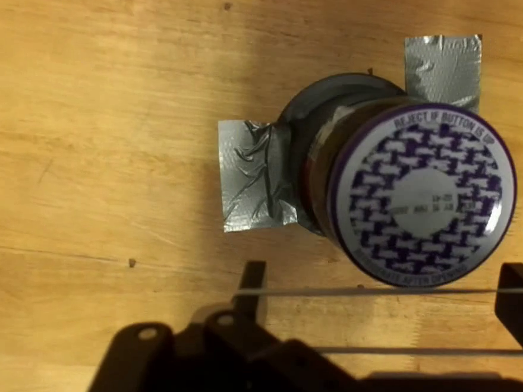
Q1. Is the purple-and-white lid small enough across to fit a 0.038 m opening? Return JSON.
A1. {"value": false}

Q2. distance camera the purple-and-white lid
(Unit: metres) Return JSON.
A2. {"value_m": 0.148}

